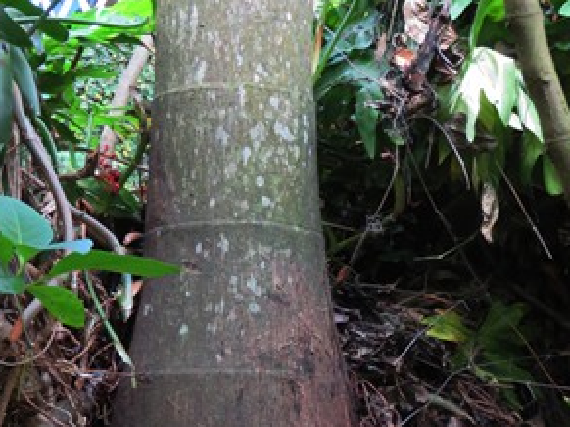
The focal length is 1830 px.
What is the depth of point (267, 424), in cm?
259.7
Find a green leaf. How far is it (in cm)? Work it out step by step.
Location: (114, 265)
Opposite edges: (57, 263), (181, 269)
Size in the image = √((181 − 57)² + (269 − 263)²) = 124 px
True size ≈ 12.1 cm
Depth = focal length × true size / size in the image = 1830 × 12.1 / 124 = 178.6 cm
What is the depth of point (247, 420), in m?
2.59
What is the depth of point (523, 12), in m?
1.85
